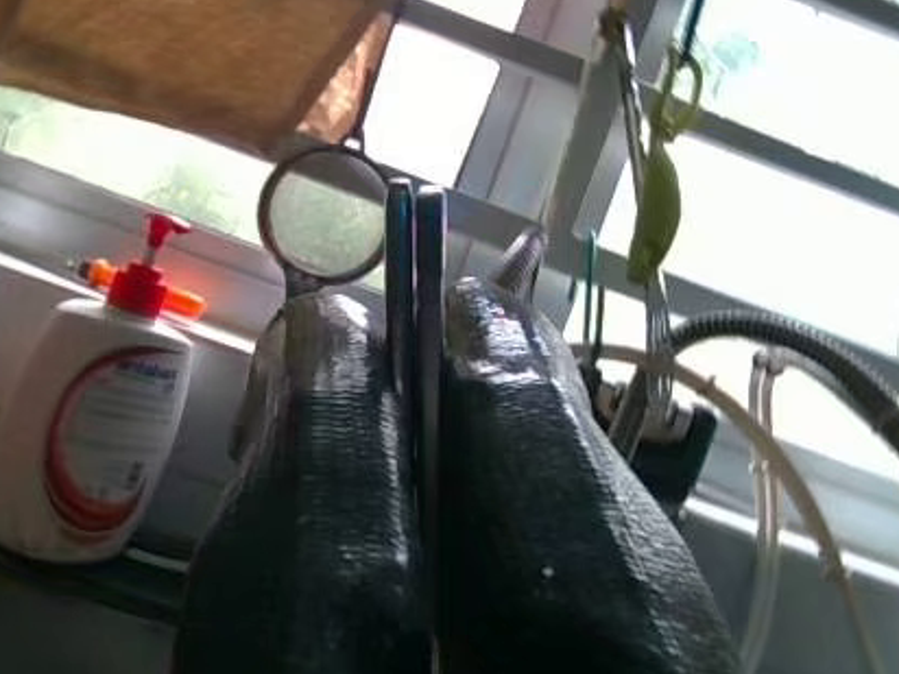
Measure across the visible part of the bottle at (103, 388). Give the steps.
Actual size ≈ 19.3 cm
Edges: (35, 556), (173, 219)
Size in the image = √((173 - 35)² + (556 - 219)²) = 364 px
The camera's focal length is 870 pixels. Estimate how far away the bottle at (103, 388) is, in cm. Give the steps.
Depth = focal length × actual size / size in the image = 870 × 19.3 / 364 = 46.1 cm
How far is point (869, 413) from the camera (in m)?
0.40
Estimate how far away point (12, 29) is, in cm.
50.2
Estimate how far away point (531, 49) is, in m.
0.54
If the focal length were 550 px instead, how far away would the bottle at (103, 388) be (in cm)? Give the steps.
Depth = focal length × actual size / size in the image = 550 × 19.3 / 364 = 29.2 cm
